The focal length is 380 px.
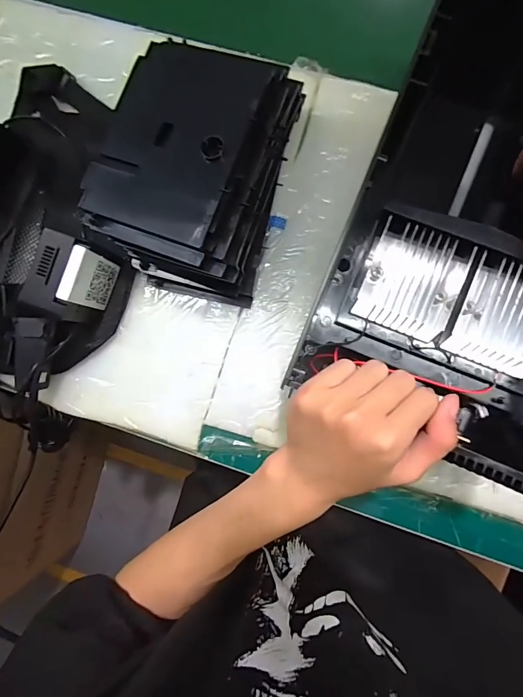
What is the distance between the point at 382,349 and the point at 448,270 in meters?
0.074

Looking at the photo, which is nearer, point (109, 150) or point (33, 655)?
point (33, 655)

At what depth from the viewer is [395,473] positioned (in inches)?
9.20

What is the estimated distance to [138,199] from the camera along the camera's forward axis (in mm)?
320

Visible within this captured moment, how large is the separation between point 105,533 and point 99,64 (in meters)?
1.163

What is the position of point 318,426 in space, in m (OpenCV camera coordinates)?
(0.034, 0.047, 0.227)

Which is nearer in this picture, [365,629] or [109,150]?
[365,629]

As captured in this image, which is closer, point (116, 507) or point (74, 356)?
point (74, 356)

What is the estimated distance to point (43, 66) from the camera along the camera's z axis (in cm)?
41.0

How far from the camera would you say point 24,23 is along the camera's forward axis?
43.5cm

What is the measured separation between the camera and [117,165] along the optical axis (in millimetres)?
320

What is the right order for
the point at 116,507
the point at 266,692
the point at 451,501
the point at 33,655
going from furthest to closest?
the point at 116,507
the point at 451,501
the point at 33,655
the point at 266,692

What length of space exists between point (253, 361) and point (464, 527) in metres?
0.275

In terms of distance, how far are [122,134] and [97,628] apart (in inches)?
15.55

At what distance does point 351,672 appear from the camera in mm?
252

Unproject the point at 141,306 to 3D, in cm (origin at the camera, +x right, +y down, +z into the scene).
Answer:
(-12.9, -4.5, 40.4)

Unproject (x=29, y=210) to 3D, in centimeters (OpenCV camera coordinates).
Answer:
(-25.2, -15.0, 40.9)

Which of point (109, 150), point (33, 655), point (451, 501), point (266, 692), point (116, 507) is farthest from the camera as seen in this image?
point (116, 507)

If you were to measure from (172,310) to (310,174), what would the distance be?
0.670ft

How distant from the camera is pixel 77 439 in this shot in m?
0.989

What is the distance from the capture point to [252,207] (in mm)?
333

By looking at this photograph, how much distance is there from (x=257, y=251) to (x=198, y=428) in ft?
0.637

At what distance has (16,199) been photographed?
15.78 inches
